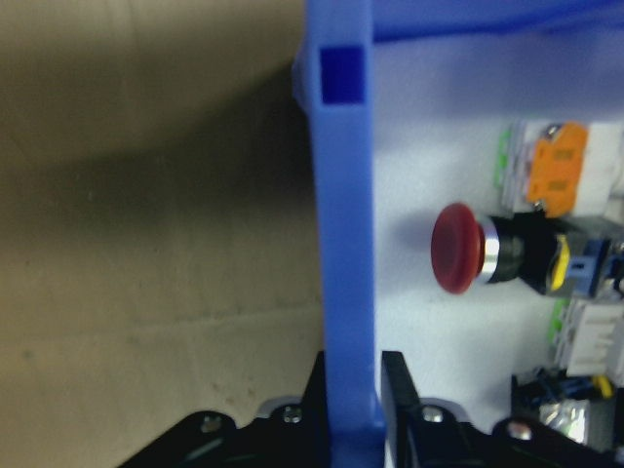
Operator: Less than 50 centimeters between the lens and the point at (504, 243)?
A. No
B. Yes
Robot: B
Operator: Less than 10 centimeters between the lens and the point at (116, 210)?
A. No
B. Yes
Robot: A
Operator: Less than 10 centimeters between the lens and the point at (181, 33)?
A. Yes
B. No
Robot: B
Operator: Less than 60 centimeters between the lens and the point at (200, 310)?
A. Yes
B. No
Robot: A
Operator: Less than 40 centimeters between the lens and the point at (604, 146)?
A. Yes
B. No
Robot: A
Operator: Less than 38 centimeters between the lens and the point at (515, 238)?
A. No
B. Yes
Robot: B
